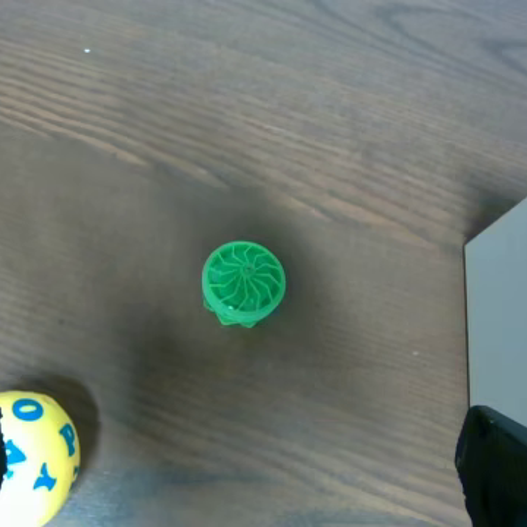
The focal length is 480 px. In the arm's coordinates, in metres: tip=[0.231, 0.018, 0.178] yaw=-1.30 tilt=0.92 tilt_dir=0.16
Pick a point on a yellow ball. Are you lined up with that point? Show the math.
Yellow ball: at (40, 438)
Spot straight below the gripper: (174, 473)
Offset right in the image ≈ -0.063 m
Offset up in the image ≈ 0.011 m
Image right, in the arm's axes = (cos(yaw), sin(yaw)) = (cos(-1.30), sin(-1.30)) = (0.267, -0.964)
Image up, in the arm's axes = (-sin(yaw), cos(yaw)) = (0.964, 0.267)
Move = offset right · image right + offset up · image up = -0.063 · (0.267, -0.964) + 0.011 · (0.964, 0.267) = (-0.006, 0.064) m
Goal = tip + move = (0.231, 0.018) + (-0.006, 0.064) = (0.225, 0.082) m
Length of the move = √((-0.006)² + 0.064²) = 0.064 m
Lined up (within 0.02 m)? 0.064 ≥ 0.02, so no
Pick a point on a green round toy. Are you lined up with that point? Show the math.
Green round toy: at (242, 273)
Spot straight below the gripper: (174, 473)
Offset right in the image ≈ 0.034 m
Offset up in the image ≈ 0.113 m
Image right, in the arm's axes = (cos(yaw), sin(yaw)) = (cos(-1.30), sin(-1.30)) = (0.267, -0.964)
Image up, in the arm's axes = (-sin(yaw), cos(yaw)) = (0.964, 0.267)
Move = offset right · image right + offset up · image up = 0.034 · (0.267, -0.964) + 0.113 · (0.964, 0.267) = (0.118, -0.003) m
Goal = tip + move = (0.231, 0.018) + (0.118, -0.003) = (0.349, 0.015) m
Length of the move = √(0.118² + (-0.003)²) = 0.118 m
Lined up (within 0.02 m)? 0.118 ≥ 0.02, so no
